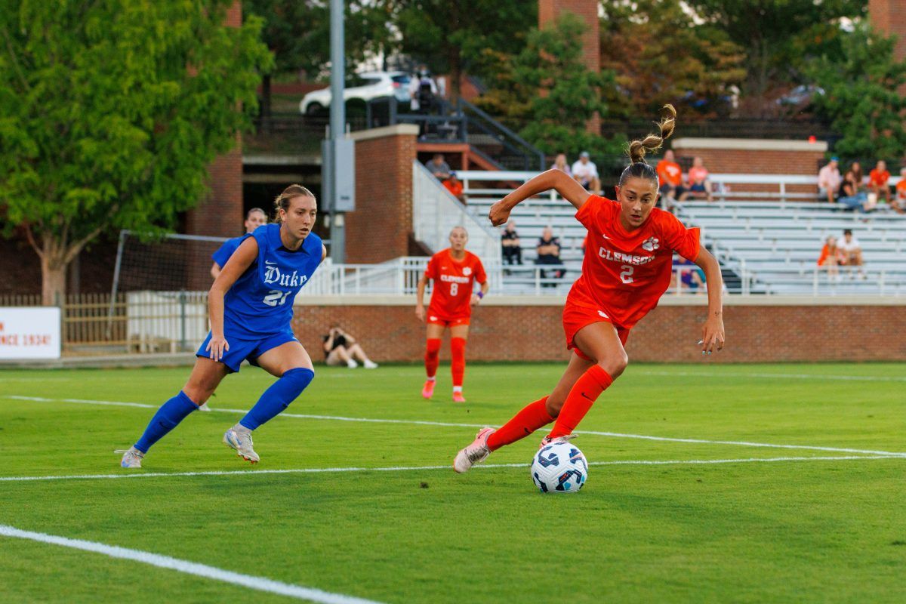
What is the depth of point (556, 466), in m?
7.750
